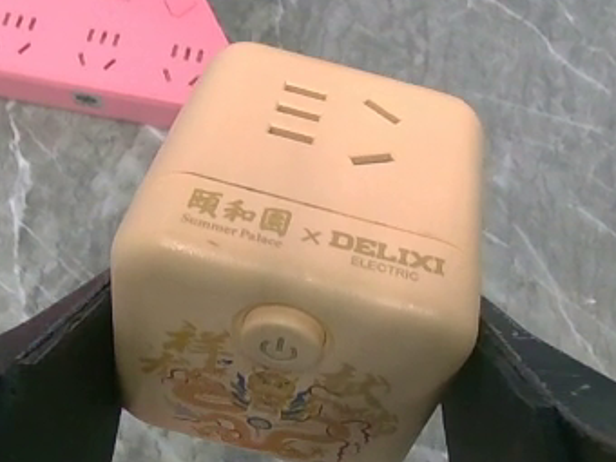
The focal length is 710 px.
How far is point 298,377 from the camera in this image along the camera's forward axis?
0.380 ft

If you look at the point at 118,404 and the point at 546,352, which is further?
the point at 118,404

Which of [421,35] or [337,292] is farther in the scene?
[421,35]

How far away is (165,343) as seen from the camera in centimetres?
11.5

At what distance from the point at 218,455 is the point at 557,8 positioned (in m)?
0.352

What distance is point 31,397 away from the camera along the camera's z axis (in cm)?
9.2

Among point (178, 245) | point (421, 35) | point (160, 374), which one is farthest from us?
point (421, 35)

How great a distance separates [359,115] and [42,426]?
0.070 metres

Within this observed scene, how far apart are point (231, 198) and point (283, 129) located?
0.018 metres

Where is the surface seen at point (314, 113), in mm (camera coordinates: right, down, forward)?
(1, -20, 123)

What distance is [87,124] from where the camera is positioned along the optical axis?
14.23 inches

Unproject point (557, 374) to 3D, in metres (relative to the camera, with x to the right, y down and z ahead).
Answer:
(0.033, 0.019, 0.093)

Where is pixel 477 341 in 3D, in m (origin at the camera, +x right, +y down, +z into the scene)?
(0.027, 0.017, 0.112)

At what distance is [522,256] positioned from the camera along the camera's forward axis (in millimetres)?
356

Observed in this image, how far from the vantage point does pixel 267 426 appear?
0.128 m

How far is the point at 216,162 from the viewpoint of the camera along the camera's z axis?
0.365 feet

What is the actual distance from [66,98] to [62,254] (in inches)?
3.22

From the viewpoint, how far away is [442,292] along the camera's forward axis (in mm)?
104

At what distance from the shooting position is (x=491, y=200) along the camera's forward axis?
0.371 meters

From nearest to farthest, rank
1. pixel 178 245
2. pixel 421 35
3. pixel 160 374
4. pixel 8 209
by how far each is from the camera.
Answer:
pixel 178 245
pixel 160 374
pixel 8 209
pixel 421 35

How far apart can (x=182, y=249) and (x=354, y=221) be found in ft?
0.085
